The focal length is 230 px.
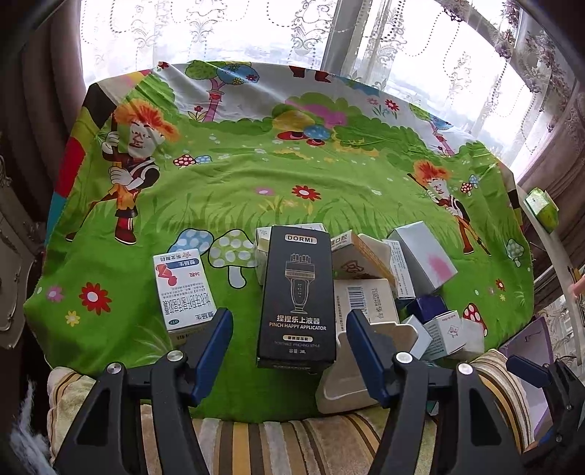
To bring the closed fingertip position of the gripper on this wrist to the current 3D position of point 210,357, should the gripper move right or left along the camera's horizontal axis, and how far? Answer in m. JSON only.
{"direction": "left", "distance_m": 0.031}

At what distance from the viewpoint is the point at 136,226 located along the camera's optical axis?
0.707ft

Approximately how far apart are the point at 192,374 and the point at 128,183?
297 mm

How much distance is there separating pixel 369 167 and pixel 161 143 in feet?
1.230

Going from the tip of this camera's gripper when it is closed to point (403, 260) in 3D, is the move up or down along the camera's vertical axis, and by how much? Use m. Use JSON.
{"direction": "up", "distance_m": 0.026}

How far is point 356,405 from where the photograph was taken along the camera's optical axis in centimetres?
14.4

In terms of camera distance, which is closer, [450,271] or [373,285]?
[373,285]

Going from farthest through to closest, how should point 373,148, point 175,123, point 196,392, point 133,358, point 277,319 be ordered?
point 373,148, point 175,123, point 133,358, point 277,319, point 196,392

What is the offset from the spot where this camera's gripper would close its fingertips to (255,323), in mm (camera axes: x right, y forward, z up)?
(-29, 62, -28)

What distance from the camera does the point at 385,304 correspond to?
164 mm

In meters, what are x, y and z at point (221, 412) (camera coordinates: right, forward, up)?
(-0.052, 0.138, -0.125)

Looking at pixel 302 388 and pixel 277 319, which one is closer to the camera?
pixel 277 319

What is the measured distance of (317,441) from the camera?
0.110 meters

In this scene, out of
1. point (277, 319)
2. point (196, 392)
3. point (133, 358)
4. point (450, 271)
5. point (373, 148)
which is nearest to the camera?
point (196, 392)

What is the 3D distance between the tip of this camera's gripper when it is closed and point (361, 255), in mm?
71

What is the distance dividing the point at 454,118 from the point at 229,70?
68.6cm

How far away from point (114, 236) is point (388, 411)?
0.312 m

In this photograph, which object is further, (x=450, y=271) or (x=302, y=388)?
(x=450, y=271)

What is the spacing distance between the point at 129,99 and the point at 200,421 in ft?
1.355

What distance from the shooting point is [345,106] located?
0.441 metres

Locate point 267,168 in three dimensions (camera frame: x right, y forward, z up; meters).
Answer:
(-0.032, 0.331, 0.129)

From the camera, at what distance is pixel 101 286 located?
157 mm

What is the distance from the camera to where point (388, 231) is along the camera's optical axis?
29.3 cm

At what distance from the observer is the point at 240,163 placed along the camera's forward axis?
328mm

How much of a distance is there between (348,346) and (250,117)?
1.434 ft

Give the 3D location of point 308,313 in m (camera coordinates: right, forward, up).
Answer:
(0.010, 0.112, -0.031)

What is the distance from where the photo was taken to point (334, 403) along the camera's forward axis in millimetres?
135
